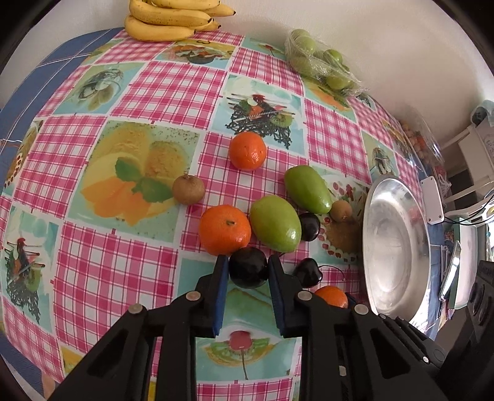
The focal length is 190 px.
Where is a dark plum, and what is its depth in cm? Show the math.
Location: (249, 273)
Endpoints: (244, 247), (252, 289)
Size in the image = sqrt((252 - 244)**2 + (289 - 247)**2) = 43 px
Actual size ~ 2.8 cm
Distance from the camera = focal length * actual size / size in the image = 190 * 2.8 / 43 = 12.4 cm
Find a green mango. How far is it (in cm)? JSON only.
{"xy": [275, 224], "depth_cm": 14.4}
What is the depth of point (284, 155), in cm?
20.5
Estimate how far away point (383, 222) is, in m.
0.232
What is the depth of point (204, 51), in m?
0.228
